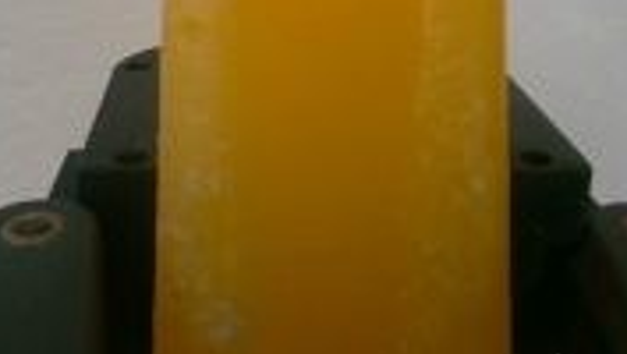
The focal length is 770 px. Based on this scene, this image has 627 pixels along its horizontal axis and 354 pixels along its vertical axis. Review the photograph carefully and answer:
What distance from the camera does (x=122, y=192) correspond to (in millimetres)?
82

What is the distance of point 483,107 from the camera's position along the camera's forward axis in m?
0.077

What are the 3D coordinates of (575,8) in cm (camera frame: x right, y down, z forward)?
(4.9, -3.2, 14.7)

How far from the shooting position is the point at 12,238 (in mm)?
75

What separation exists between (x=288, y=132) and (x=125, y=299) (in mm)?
28

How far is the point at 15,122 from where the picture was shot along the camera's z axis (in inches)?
5.11

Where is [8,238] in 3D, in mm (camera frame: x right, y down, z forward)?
(-30, 6, 75)

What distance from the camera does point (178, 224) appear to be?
0.244ft

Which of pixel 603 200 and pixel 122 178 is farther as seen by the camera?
pixel 603 200

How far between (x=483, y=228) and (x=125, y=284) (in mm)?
38

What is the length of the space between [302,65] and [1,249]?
0.034m

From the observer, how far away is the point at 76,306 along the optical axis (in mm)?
66

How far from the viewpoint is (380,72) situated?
74 millimetres

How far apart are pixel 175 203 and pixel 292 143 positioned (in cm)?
1.3

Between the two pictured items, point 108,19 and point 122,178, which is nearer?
point 122,178

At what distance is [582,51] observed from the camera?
147mm

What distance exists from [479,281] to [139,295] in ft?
0.119

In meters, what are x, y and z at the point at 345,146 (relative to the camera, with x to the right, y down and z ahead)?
(0.003, -0.003, 0.074)

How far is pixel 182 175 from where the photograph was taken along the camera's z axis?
0.245 ft

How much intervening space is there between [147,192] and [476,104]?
0.036 metres
